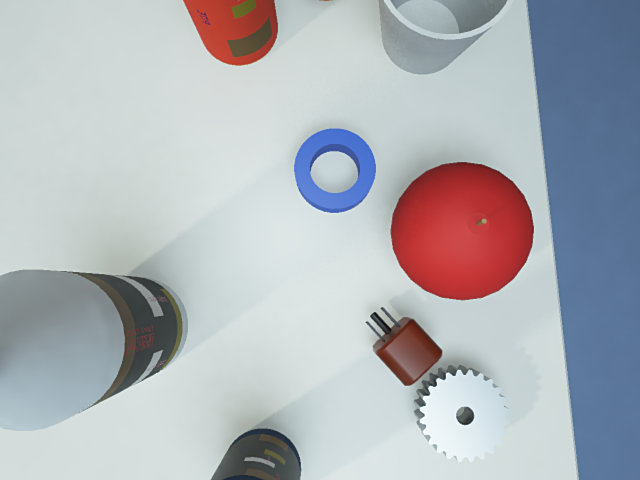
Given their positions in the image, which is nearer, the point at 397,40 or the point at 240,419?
the point at 397,40

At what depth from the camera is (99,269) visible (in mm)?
363

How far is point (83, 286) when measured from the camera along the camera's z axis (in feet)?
0.751

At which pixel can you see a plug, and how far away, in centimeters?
(405, 348), 32.3 centimeters

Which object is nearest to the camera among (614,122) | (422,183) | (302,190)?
(422,183)

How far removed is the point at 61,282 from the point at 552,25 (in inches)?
45.37

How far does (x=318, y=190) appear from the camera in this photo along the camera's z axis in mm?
349

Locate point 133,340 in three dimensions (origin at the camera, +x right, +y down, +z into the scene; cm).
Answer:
(-8.6, 4.6, 25.4)

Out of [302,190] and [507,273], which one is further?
[302,190]

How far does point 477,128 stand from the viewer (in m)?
0.373

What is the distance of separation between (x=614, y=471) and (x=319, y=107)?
1008mm

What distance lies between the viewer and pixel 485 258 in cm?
29.2

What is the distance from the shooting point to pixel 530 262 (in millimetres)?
364

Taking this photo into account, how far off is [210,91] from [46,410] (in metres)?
0.237

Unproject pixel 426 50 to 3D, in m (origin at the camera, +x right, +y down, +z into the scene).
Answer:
(0.062, -0.111, 0.321)

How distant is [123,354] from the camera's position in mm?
242

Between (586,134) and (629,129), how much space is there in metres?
0.087

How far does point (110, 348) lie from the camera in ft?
0.742
